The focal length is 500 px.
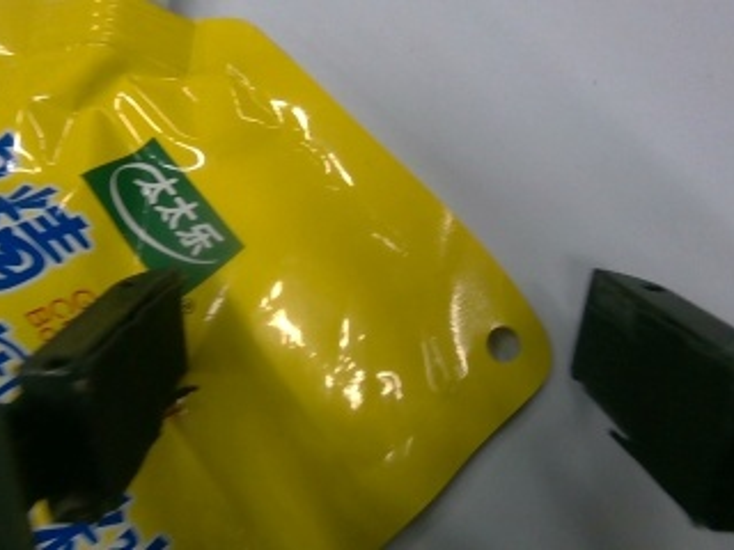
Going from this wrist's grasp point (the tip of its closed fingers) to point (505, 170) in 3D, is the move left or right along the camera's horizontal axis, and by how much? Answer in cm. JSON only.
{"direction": "right", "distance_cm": 3.1}

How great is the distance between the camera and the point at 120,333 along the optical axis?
0.07m

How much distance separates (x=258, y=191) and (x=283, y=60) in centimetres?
2.9

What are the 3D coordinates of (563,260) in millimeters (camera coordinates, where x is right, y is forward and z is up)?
(41, 108, 3)

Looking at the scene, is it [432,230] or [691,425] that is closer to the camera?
[691,425]

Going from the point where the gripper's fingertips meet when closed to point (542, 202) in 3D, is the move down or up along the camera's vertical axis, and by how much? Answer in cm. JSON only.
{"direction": "up", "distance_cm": 2.2}

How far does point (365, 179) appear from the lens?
112 mm

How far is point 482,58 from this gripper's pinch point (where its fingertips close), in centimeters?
6.6

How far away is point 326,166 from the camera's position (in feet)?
0.35

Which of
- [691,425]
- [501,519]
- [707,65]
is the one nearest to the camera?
[691,425]

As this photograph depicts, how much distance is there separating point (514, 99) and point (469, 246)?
0.04 metres

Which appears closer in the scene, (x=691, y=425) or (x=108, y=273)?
(x=691, y=425)

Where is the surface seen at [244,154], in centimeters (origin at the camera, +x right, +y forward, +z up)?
(-2.5, 10.0, 2.4)

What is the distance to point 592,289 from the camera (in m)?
0.09

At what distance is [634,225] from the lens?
111mm

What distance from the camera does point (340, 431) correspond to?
0.09 m

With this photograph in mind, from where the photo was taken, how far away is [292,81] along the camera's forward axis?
4.16 inches

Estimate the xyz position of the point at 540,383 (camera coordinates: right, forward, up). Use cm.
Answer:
(3.4, 10.1, -2.1)

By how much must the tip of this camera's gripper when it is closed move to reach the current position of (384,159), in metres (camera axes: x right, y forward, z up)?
(0.003, 0.001, 0.033)

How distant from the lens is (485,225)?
11.0 centimetres

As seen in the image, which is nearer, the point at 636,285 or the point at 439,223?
the point at 636,285

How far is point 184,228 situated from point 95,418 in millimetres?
56

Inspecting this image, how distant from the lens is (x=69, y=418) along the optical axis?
0.192ft

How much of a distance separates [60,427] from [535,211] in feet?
0.32

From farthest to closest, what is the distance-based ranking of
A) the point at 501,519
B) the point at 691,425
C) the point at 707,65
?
the point at 707,65 > the point at 501,519 > the point at 691,425

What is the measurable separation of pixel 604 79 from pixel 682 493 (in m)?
0.09
